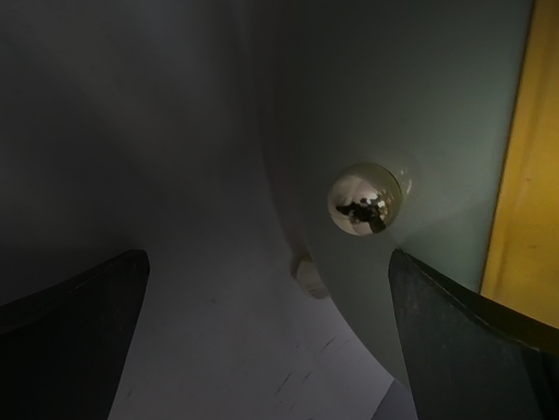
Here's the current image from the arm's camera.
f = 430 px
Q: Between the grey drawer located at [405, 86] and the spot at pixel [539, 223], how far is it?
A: approx. 4.6 cm
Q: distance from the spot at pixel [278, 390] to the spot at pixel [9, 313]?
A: approx. 19.0 cm
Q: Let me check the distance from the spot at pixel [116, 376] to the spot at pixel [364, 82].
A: approx. 11.1 cm
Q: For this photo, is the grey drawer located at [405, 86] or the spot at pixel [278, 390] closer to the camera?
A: the grey drawer located at [405, 86]
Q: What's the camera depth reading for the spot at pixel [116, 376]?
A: approx. 12.7 cm
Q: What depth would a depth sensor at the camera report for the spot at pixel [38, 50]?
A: approx. 10.7 cm
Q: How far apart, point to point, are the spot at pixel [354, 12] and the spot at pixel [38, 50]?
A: approx. 8.0 cm
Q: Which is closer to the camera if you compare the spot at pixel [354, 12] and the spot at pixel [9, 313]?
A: the spot at pixel [9, 313]
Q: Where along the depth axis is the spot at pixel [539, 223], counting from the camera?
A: approx. 9.9 cm
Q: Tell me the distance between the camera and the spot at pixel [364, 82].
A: approx. 11.9 cm
